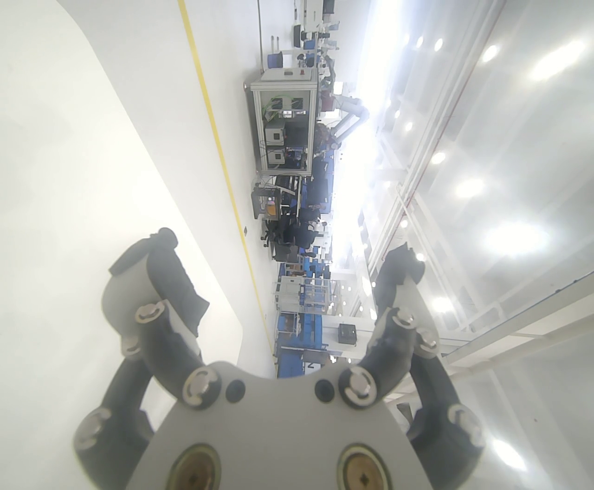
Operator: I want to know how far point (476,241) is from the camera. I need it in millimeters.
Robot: 4020 millimeters
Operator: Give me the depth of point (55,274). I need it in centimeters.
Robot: 21.7 centimeters
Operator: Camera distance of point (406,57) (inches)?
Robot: 206.1 inches
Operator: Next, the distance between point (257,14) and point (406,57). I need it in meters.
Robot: 4.539 meters
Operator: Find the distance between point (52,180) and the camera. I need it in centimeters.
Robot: 20.9 centimeters
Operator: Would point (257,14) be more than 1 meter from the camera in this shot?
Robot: yes
